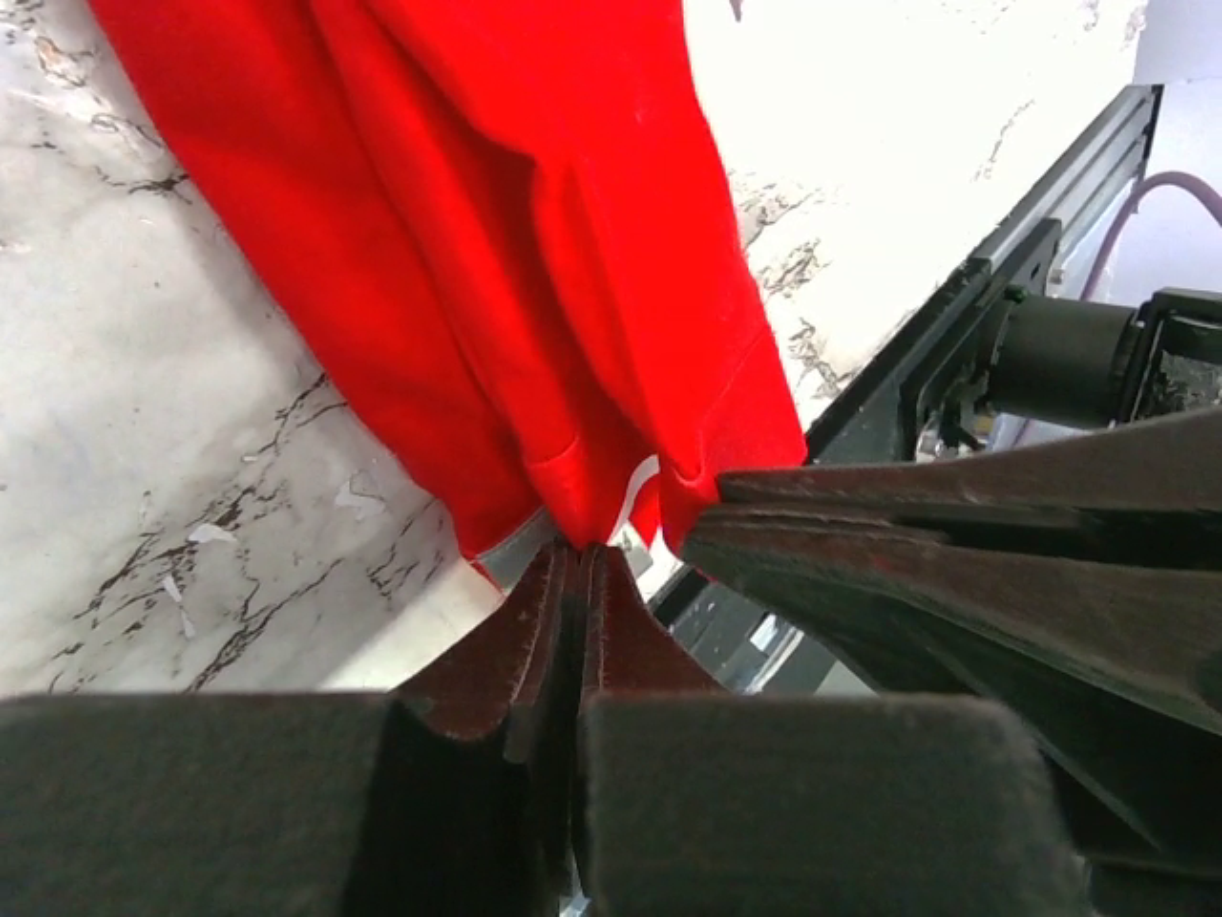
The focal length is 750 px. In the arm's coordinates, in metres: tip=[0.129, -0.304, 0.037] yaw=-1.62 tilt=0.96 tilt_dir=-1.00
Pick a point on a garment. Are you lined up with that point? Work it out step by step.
Garment: at (472, 191)
Where the gripper would land if lowered vertically: (495, 524)
Error right in the picture ≈ -0.019 m
Error up in the picture ≈ 0.070 m
Picture right, in the arm's axes = (cos(yaw), sin(yaw)) = (cos(-1.62), sin(-1.62)) = (-0.049, -0.999)
Picture up, in the arm's axes = (-sin(yaw), cos(yaw)) = (0.999, -0.049)
Move = error right × picture right + error up × picture up = -0.019 × (-0.049, -0.999) + 0.070 × (0.999, -0.049) = (0.071, 0.016) m
Target = tip + move = (0.129, -0.304) + (0.071, 0.016) = (0.200, -0.288) m
Distance to move = √(0.071² + 0.016²) = 0.073 m
Lined up (within 0.02 m)? 0.073 ≥ 0.02, so no
